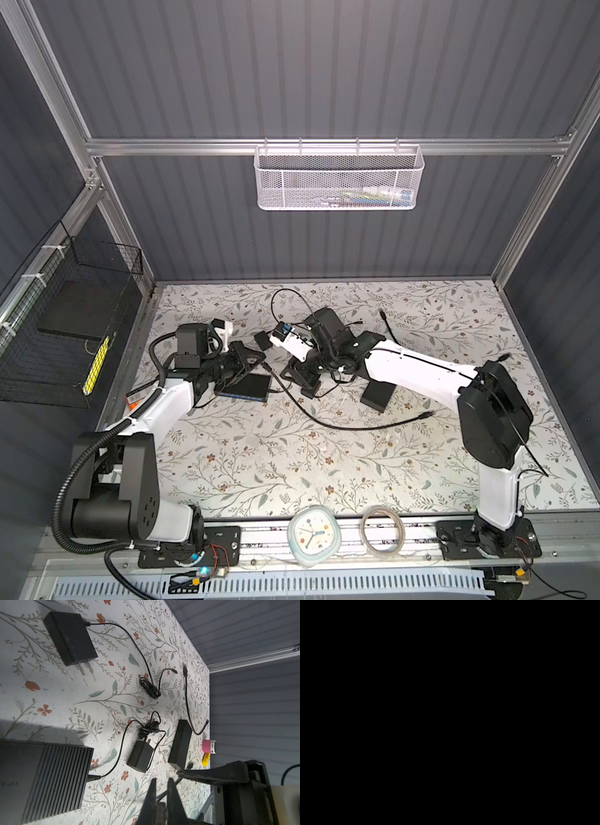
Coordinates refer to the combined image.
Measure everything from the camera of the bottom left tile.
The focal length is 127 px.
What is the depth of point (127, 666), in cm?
25.1
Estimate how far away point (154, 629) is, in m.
0.33
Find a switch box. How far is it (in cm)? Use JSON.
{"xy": [39, 776], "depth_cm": 12.2}
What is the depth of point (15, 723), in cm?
12.7
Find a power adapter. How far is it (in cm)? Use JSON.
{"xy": [69, 637], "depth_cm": 14.6}
